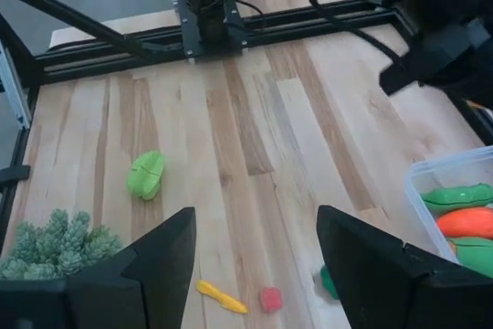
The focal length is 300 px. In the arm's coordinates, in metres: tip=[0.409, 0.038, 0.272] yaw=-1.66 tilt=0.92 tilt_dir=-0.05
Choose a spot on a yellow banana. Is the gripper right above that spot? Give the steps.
Yellow banana: pixel (231, 304)
Where the gripper would land: (253, 309)
Gap right in the image ≈ -0.026 m
Gap up in the image ≈ 0.004 m
Image right, in the arm's axes = (cos(yaw), sin(yaw)) = (cos(-1.66), sin(-1.66)) = (-0.089, -0.996)
Image up, in the arm's axes = (-sin(yaw), cos(yaw)) = (0.996, -0.089)
Move = gap right × image right + gap up × image up = -0.026 × (-0.089, -0.996) + 0.004 × (0.996, -0.089) = (0.006, 0.026) m
Goal = tip + move = (0.409, 0.038) + (0.006, 0.026) = (0.415, 0.064) m
Distance to move = √(0.006² + 0.026²) = 0.027 m
Lined up (within 0.02 m)? 0.027 ≥ 0.02, so no
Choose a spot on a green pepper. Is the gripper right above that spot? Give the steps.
Green pepper: pixel (445, 199)
Where the gripper would land: (253, 309)
Gap right in the image ≈ 0.250 m
Gap up in the image ≈ 0.121 m
Image right, in the arm's axes = (cos(yaw), sin(yaw)) = (cos(-1.66), sin(-1.66)) = (-0.089, -0.996)
Image up, in the arm's axes = (-sin(yaw), cos(yaw)) = (0.996, -0.089)
Move = gap right × image right + gap up × image up = 0.250 × (-0.089, -0.996) + 0.121 × (0.996, -0.089) = (0.098, -0.260) m
Goal = tip + move = (0.409, 0.038) + (0.098, -0.260) = (0.507, -0.222) m
Distance to move = √(0.098² + (-0.260)²) = 0.278 m
Lined up (within 0.02 m)? 0.278 ≥ 0.02, so no
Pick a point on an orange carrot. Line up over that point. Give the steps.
Orange carrot: pixel (472, 222)
Where the gripper would land: (253, 309)
Gap right in the image ≈ 0.262 m
Gap up in the image ≈ 0.086 m
Image right, in the arm's axes = (cos(yaw), sin(yaw)) = (cos(-1.66), sin(-1.66)) = (-0.089, -0.996)
Image up, in the arm's axes = (-sin(yaw), cos(yaw)) = (0.996, -0.089)
Move = gap right × image right + gap up × image up = 0.262 × (-0.089, -0.996) + 0.086 × (0.996, -0.089) = (0.062, -0.269) m
Goal = tip + move = (0.409, 0.038) + (0.062, -0.269) = (0.471, -0.231) m
Distance to move = √(0.062² + (-0.269)²) = 0.276 m
Already lined up (within 0.02 m)? 0.276 ≥ 0.02, so no
